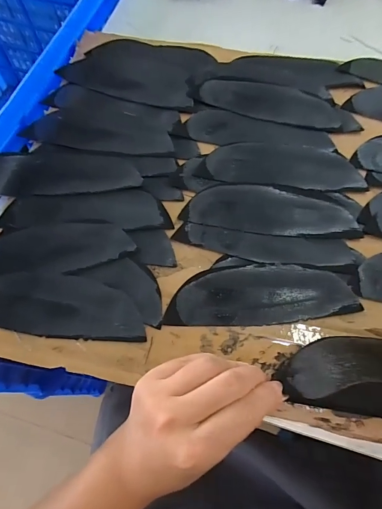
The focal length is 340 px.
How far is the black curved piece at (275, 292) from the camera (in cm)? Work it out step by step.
Edges: (167, 307), (363, 307)
True size ≈ 15.4 cm
Apparent size = 363 - 167 = 196 px
Depth = focal length · true size / apparent size = 340 · 15.4 / 196 = 26.7 cm
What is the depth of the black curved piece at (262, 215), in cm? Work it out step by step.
Edges: (183, 210), (362, 233)
True size ≈ 15.5 cm
Apparent size = √((362 - 183)² + (233 - 210)²) = 180 px
Depth = focal length · true size / apparent size = 340 · 15.5 / 180 = 29.3 cm
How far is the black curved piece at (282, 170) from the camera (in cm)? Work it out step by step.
Edges: (198, 172), (367, 187)
True size ≈ 15.4 cm
Apparent size = √((367 - 198)² + (187 - 172)²) = 170 px
Depth = focal length · true size / apparent size = 340 · 15.4 / 170 = 30.8 cm
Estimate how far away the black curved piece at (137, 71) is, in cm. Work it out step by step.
Edges: (57, 71), (194, 95)
True size ≈ 14.5 cm
Apparent size = √((194 - 57)² + (95 - 71)²) = 139 px
Depth = focal length · true size / apparent size = 340 · 14.5 / 139 = 35.5 cm
